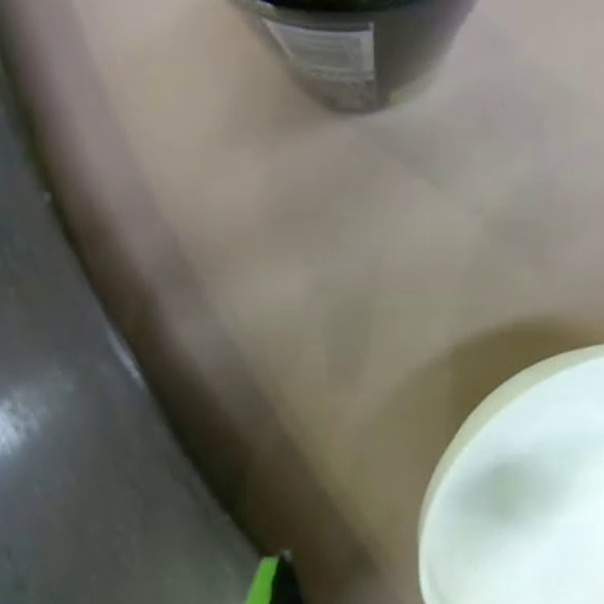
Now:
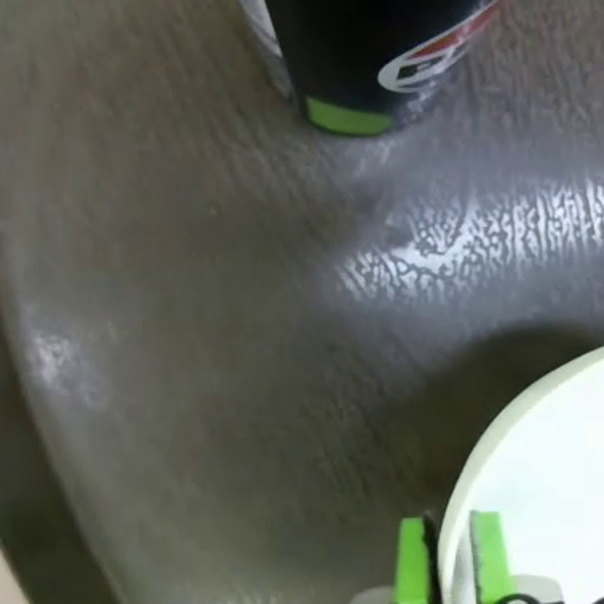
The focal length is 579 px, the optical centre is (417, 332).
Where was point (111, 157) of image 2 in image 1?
out of view
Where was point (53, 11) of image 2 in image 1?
out of view
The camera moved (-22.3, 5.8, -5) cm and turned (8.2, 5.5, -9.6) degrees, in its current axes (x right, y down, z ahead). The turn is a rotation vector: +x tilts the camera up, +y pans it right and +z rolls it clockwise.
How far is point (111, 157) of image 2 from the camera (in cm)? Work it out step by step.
Match in image 1: out of view, so can't triangulate
Estimated depth ≈ 13.9 cm
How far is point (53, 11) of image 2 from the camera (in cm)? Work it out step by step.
Match in image 1: out of view, so can't triangulate
Estimated depth ≈ 12.5 cm
